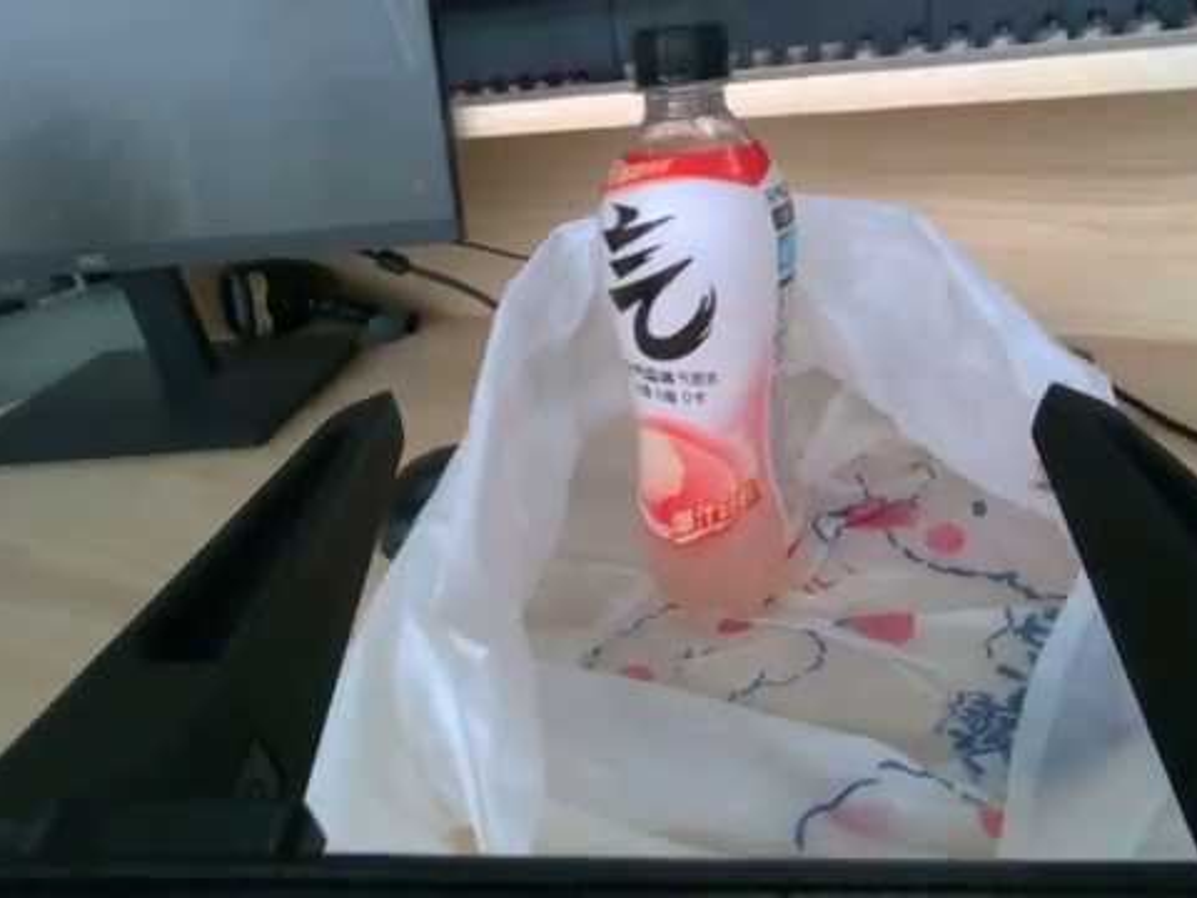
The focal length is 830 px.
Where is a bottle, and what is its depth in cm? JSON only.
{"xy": [699, 213], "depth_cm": 24.7}
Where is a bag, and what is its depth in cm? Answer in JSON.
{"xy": [898, 719], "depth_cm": 26.7}
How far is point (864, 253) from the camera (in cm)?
34.0
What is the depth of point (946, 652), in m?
0.29
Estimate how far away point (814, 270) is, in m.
0.35
